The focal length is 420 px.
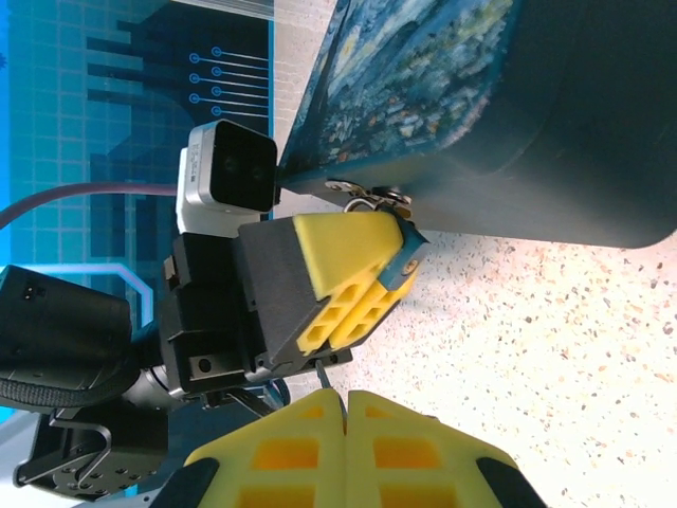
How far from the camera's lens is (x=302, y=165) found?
0.189 metres

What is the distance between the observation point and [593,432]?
17.1cm

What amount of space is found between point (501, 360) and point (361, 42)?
0.170 meters

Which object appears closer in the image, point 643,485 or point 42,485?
point 643,485

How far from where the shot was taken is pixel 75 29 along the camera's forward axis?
674mm

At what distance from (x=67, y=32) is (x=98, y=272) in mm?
395

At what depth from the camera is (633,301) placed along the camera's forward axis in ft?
0.513

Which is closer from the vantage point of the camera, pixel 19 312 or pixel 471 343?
pixel 19 312

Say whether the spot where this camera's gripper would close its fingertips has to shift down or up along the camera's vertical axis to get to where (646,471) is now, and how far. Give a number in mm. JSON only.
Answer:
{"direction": "down", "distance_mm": 44}

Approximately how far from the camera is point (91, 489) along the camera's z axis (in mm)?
247

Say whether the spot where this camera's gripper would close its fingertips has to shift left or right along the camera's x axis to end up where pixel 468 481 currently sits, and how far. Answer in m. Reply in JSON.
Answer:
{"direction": "right", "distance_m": 0.016}

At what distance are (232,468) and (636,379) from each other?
0.160m

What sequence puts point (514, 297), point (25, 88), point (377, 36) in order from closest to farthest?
point (377, 36) < point (514, 297) < point (25, 88)

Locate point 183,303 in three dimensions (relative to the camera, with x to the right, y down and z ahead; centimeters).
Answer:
(-6.4, 1.8, 16.9)

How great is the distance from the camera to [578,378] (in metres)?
0.178

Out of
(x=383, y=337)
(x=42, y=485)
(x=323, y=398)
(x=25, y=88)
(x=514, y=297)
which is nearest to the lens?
(x=323, y=398)

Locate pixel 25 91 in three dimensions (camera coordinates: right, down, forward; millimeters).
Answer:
(-497, -264, 648)

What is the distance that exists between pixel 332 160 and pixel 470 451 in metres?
0.113

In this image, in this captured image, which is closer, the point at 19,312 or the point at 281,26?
the point at 19,312

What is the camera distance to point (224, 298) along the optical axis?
0.182 meters

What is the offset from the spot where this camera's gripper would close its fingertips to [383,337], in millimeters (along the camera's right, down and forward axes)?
(35, 31, 251)

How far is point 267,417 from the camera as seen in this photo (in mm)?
77

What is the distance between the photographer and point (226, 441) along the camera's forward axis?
2.69 inches

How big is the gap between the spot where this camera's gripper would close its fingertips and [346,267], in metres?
0.065

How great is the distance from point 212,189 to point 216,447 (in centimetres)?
14.7

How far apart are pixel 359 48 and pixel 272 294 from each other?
102 mm

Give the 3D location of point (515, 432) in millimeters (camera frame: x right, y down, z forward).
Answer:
(90, 89, 210)
